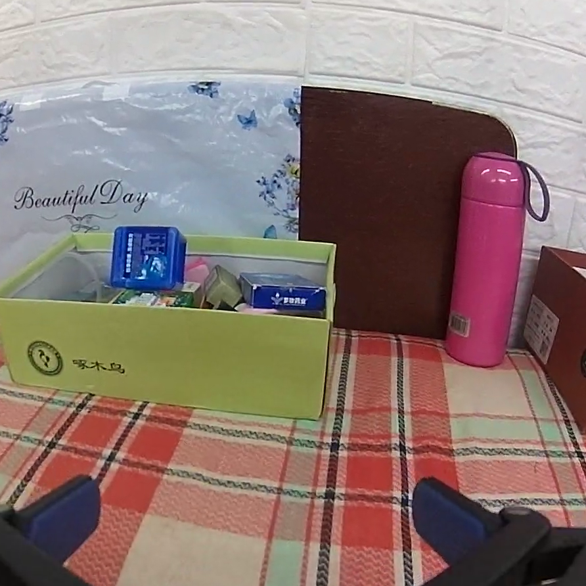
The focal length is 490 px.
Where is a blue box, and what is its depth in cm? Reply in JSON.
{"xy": [148, 256], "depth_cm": 40.0}
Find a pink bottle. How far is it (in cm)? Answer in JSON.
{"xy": [495, 182], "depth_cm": 36.6}
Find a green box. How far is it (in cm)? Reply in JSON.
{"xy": [188, 357], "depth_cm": 35.9}
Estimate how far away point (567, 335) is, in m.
0.38
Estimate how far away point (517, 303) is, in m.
0.48
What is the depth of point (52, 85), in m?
0.45
